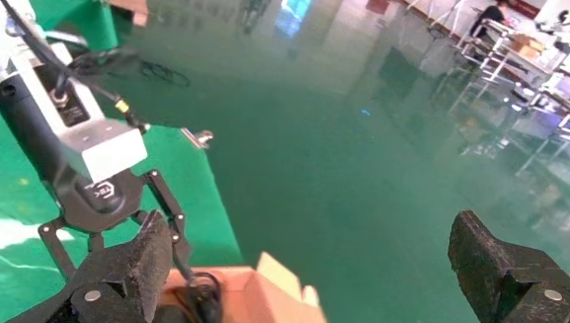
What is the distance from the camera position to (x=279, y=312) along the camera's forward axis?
0.613 meters

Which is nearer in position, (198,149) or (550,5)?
(198,149)

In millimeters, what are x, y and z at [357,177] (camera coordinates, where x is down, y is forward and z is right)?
(88, 2328, 388)

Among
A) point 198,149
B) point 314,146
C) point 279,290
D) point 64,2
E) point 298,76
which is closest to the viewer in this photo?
point 279,290

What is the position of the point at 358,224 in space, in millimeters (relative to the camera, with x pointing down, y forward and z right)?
(291, 1960, 334)

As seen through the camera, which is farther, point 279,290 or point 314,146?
point 314,146

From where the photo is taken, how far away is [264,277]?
0.662 metres

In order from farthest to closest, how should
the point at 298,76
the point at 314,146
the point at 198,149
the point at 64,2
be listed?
the point at 298,76 > the point at 314,146 > the point at 64,2 > the point at 198,149

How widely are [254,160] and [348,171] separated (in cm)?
56.5

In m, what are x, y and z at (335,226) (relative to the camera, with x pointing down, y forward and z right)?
(0.288, 1.882, 0.221)

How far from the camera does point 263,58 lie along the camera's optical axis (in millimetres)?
3187

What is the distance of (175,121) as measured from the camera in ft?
6.844

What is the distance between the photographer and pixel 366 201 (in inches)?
85.43

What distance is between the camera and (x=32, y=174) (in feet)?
2.211

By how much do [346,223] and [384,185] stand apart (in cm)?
54.1

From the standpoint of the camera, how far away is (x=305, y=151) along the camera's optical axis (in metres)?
2.337

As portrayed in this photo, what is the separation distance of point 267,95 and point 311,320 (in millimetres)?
2160

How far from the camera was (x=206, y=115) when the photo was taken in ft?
7.342

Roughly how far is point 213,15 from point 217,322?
3.258 m

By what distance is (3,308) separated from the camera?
491mm

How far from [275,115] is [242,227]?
1.045 metres

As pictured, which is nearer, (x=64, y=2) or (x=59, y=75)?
(x=59, y=75)

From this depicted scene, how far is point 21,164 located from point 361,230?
1.496m
